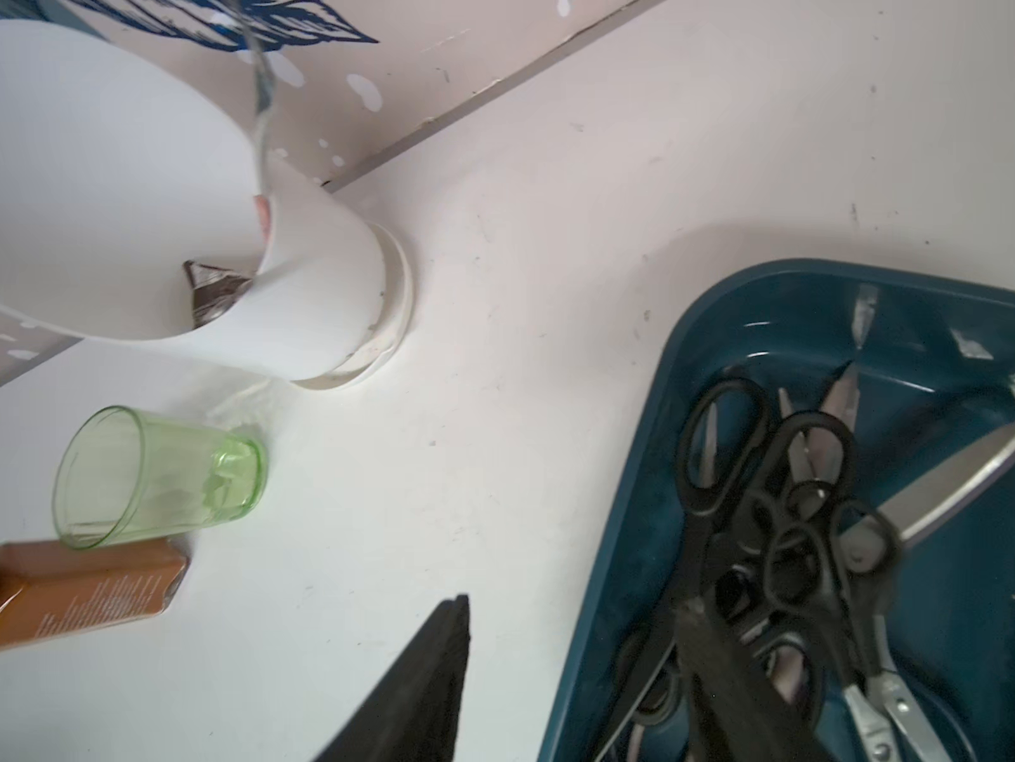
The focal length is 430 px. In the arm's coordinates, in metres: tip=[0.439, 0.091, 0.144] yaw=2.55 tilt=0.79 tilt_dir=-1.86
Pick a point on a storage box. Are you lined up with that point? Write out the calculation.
Storage box: pixel (781, 291)
Going straight down, the gripper lands at: (628, 572)
Error right in the image ≈ 0.068 m
Error up in the image ≈ 0.105 m
Image right, in the arm's axes = (cos(yaw), sin(yaw)) = (cos(2.55), sin(2.55)) = (-0.830, 0.558)
Image up, in the arm's axes = (-sin(yaw), cos(yaw)) = (-0.558, -0.830)
Move = error right * image right + error up * image up = 0.068 * (-0.830, 0.558) + 0.105 * (-0.558, -0.830) = (-0.115, -0.049) m
New position = tip + move = (0.439, 0.091) + (-0.115, -0.049) = (0.324, 0.042) m
Length of the move = sqrt((-0.115)^2 + (-0.049)^2) = 0.125 m
Lined up (within 0.02 m)? 0.125 >= 0.02, so no
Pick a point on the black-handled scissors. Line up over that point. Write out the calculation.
Black-handled scissors: pixel (787, 528)
Going straight down, the gripper lands at: (628, 572)
Error right in the image ≈ 0.062 m
Error up in the image ≈ 0.017 m
Image right, in the arm's axes = (cos(yaw), sin(yaw)) = (cos(2.55), sin(2.55)) = (-0.830, 0.558)
Image up, in the arm's axes = (-sin(yaw), cos(yaw)) = (-0.558, -0.830)
Move = error right * image right + error up * image up = 0.062 * (-0.830, 0.558) + 0.017 * (-0.558, -0.830) = (-0.061, 0.020) m
New position = tip + move = (0.439, 0.091) + (-0.061, 0.020) = (0.378, 0.111) m
Length of the move = sqrt((-0.061)^2 + 0.020^2) = 0.064 m
Lined up before the move (within 0.02 m)? 0.064 >= 0.02, so no
